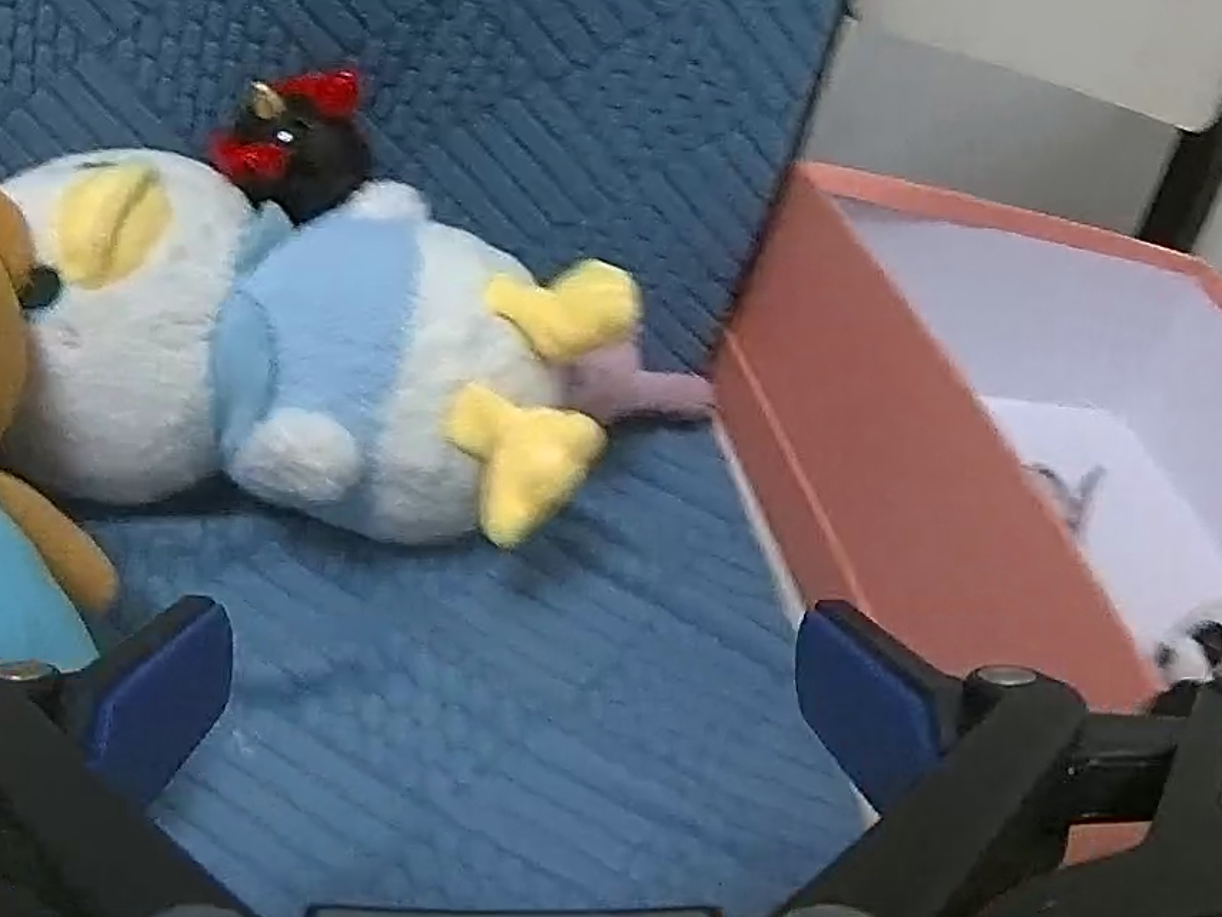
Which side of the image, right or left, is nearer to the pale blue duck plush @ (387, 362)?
Left.
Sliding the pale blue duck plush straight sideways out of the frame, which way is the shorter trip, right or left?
Left.
